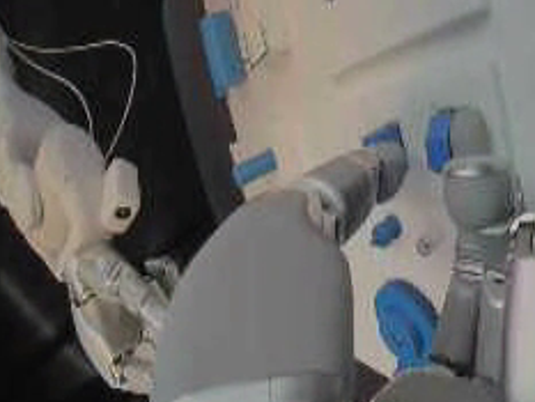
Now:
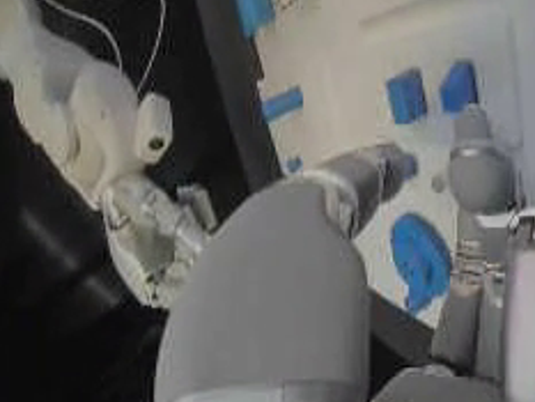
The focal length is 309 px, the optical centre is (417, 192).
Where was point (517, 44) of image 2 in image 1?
[504, 85]
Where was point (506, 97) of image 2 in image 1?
[495, 144]
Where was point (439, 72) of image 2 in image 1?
[420, 123]
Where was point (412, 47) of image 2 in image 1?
[390, 98]
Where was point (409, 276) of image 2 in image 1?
[397, 348]
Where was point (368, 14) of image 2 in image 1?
[341, 67]
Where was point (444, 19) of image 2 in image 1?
[423, 65]
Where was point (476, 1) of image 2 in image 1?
[457, 42]
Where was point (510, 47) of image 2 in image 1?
[497, 88]
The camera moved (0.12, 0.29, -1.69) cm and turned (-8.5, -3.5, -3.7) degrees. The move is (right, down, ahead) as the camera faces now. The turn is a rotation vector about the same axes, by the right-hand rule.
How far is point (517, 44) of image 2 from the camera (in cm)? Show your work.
In image 1: (504, 85)
Lens distortion: too large to triangulate
Estimated depth ≈ 14.0 cm
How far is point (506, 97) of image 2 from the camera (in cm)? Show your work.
In image 1: (495, 144)
Lens distortion: too large to triangulate
Estimated depth ≈ 14.6 cm
